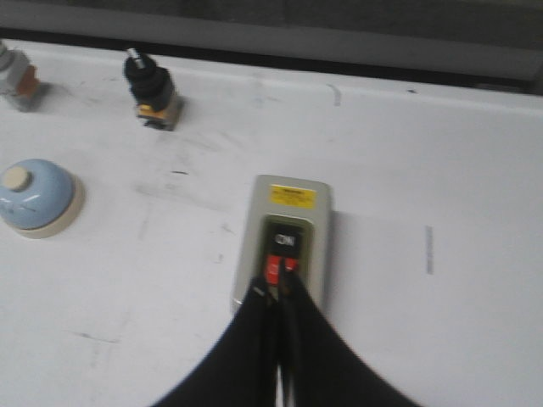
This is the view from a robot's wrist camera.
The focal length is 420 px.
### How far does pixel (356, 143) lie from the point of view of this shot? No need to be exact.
36cm

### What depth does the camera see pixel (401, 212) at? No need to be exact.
33cm

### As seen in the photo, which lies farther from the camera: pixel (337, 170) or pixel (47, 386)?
Pixel (337, 170)

